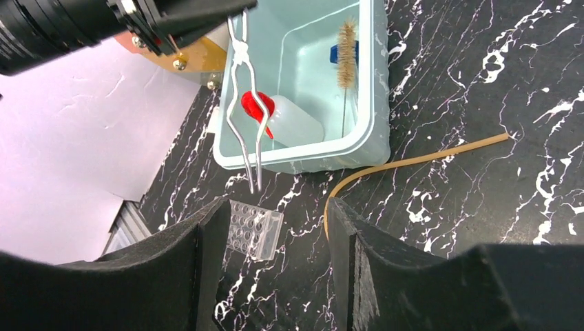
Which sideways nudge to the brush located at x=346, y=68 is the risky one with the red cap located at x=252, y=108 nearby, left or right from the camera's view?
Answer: Left.
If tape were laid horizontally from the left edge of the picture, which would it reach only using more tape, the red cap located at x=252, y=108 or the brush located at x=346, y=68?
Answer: The brush.
